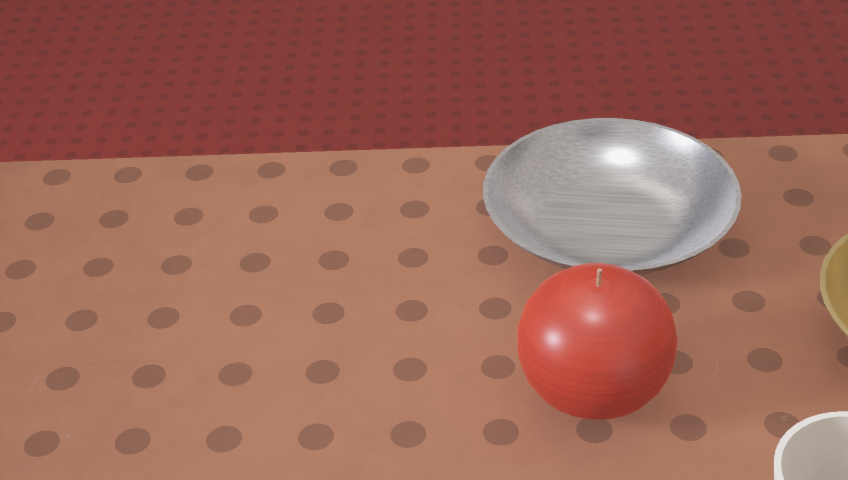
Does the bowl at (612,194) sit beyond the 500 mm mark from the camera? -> Yes.
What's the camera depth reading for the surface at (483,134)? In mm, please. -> Roughly 2085 mm.
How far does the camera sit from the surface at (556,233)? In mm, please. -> Roughly 823 mm.
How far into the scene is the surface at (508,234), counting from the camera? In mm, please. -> Roughly 784 mm.
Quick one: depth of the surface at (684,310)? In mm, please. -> Roughly 768 mm.
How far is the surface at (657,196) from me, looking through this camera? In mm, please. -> Roughly 848 mm.
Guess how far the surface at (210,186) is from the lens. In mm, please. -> Roughly 888 mm.
